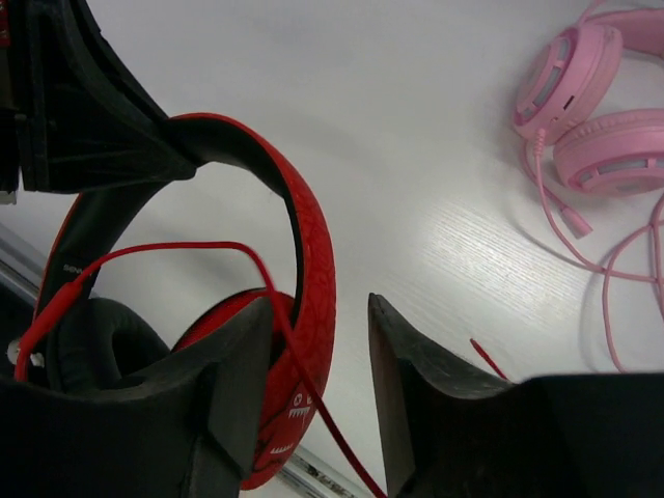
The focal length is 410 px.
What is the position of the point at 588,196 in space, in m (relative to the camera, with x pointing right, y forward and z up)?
(0.249, 0.397, 0.054)

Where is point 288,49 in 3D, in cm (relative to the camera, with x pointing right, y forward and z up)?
(-5.0, 45.5, 22.6)

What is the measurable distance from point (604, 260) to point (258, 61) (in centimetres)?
41.2

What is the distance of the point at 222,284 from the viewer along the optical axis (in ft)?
1.357

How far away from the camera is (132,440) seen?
0.163 feet

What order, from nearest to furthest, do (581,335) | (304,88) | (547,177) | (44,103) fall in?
(44,103), (581,335), (547,177), (304,88)

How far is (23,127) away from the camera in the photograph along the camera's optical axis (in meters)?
0.171

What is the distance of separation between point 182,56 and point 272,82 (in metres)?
0.114

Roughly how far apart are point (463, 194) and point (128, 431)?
1.314 feet

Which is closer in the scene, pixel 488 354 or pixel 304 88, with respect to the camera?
pixel 488 354

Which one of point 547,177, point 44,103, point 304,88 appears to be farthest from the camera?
point 304,88

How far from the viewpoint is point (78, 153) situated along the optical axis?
0.197 meters

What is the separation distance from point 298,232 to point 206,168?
306 millimetres

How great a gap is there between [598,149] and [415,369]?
32.8cm

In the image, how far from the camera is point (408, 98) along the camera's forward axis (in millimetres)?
433

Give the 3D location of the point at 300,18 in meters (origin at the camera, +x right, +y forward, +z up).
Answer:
(-0.038, 0.461, 0.265)

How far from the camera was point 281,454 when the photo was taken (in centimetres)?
16.0

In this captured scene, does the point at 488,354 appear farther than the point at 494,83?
No

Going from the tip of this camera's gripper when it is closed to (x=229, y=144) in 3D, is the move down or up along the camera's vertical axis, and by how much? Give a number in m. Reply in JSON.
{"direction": "up", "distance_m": 0.073}

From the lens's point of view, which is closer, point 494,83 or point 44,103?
point 44,103

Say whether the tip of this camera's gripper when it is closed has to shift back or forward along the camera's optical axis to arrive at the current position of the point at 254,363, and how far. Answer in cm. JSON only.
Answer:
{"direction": "back", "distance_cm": 4.0}

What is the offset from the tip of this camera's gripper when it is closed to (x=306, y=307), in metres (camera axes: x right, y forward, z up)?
(-0.005, 0.008, -0.002)

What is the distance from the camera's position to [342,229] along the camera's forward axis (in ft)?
1.355

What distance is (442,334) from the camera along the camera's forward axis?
0.387 meters

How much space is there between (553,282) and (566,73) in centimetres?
18.4

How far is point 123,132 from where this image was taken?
20.1 centimetres

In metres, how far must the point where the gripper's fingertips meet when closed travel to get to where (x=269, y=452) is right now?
0.060
